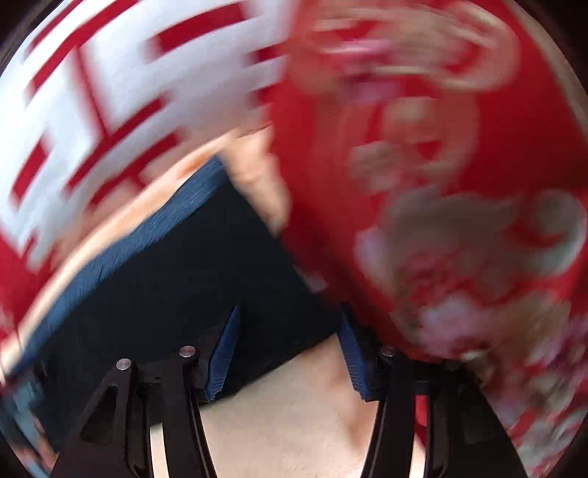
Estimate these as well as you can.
(1) Need to know if point [200, 322] is further from the camera than point [172, 204]. (Y/N)
Solution: N
(2) From this vantage point, how far off is point [265, 86]?
Solution: About 18.0 centimeters
(3) Is the distance from the camera to point [313, 361] smaller than the distance from the camera to point [230, 218]? (Y/N)
Solution: Y
(4) More than 30 centimeters between the camera and point [295, 263]? (Y/N)
Solution: N
